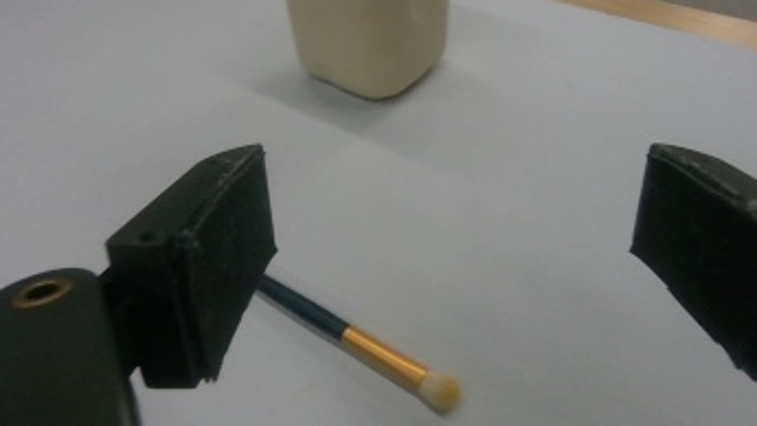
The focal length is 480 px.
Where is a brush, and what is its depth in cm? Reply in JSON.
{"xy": [360, 345], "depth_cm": 18.1}
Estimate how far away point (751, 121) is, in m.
0.29
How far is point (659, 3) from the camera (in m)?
0.45
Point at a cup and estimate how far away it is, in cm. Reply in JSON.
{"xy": [367, 3], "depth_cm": 24.9}
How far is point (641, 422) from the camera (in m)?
0.17
